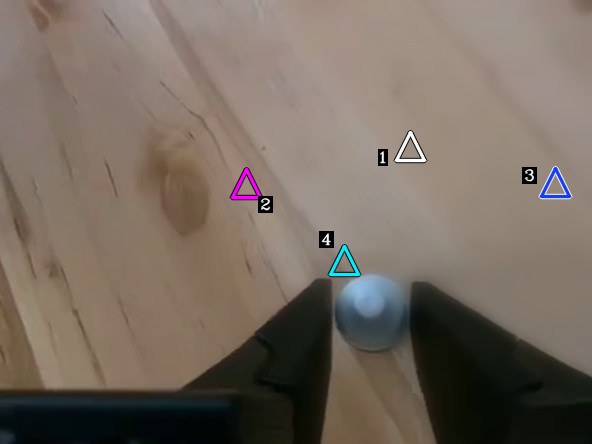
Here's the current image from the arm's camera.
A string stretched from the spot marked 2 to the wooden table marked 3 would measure 0.101 m.
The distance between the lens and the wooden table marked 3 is 0.134 m.
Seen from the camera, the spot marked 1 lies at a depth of 0.147 m.
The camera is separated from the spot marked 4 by 0.139 m.
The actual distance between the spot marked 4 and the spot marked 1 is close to 0.045 m.
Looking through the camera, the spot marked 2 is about 0.154 m away.
